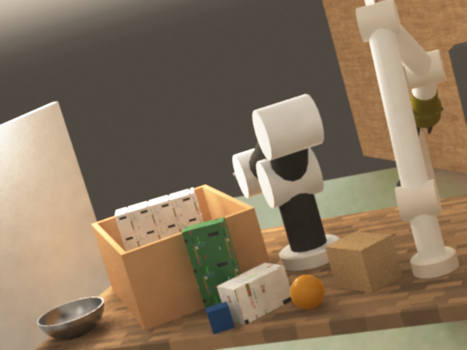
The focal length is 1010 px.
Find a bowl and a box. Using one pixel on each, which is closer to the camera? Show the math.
Bowl: at (70, 314), depth ≈ 228.3 cm
Box: at (364, 261), depth ≈ 193.2 cm
Compare the depths: 193.2 < 228.3
Closer: box
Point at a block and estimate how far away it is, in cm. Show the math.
Location: (220, 318)
Edges: (216, 304), (224, 330)
Span in the image = √((224 - 216)² + (330 - 304)²) = 27 px
Physical span ≈ 5.2 cm
Depth = focal length · physical span / span in the image = 1010 · 5.2 / 27 = 194.5 cm
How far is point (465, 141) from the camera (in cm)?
591.1
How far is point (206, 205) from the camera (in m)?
2.527
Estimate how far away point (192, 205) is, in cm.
233.5
